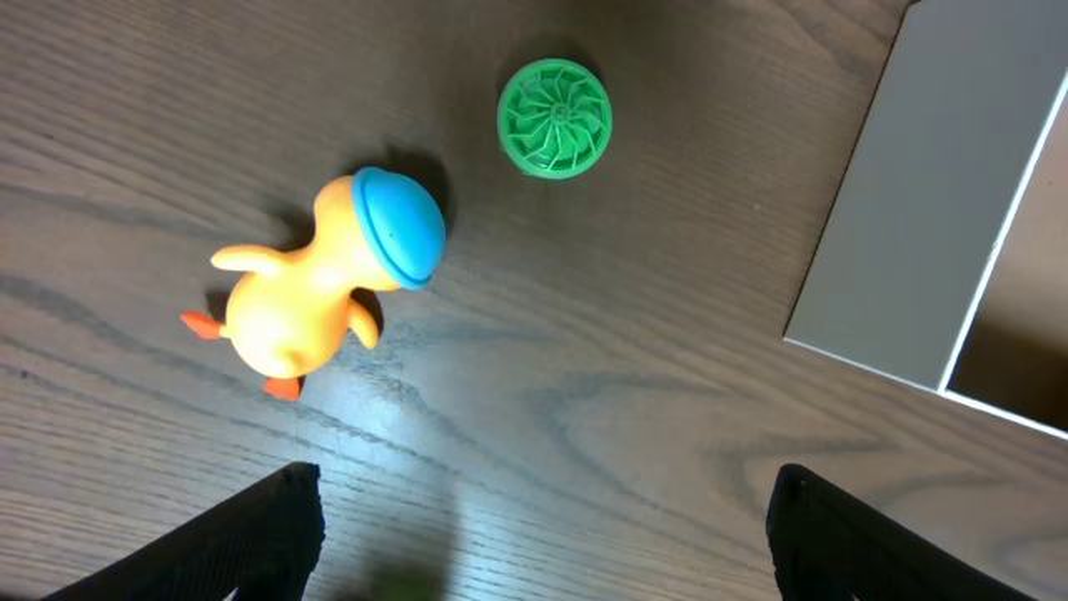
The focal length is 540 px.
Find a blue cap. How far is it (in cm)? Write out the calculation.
Position in the image: (403, 222)
Endpoints: (374, 168), (429, 277)
Size in the image = sqrt((429 - 374)^2 + (277 - 168)^2) = 122 px
Actual size: about 4.9 cm
Depth = focal length * actual size / size in the image = 540 * 4.9 / 122 = 21.7 cm
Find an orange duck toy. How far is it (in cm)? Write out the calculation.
Position in the image: (376, 249)
Endpoints: (232, 342), (437, 204)
Size in the image = sqrt((437 - 232)^2 + (342 - 204)^2) = 247 px
Actual size: about 10.0 cm
Depth = focal length * actual size / size in the image = 540 * 10.0 / 247 = 21.9 cm
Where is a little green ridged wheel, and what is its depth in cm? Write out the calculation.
Position in the image: (554, 109)
Endpoints: (554, 59), (554, 177)
Size in the image = 177 - 59 = 118 px
Actual size: about 5.1 cm
Depth = focal length * actual size / size in the image = 540 * 5.1 / 118 = 23.3 cm
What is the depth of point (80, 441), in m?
0.25
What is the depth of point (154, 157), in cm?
24.0
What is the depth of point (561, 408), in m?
0.28
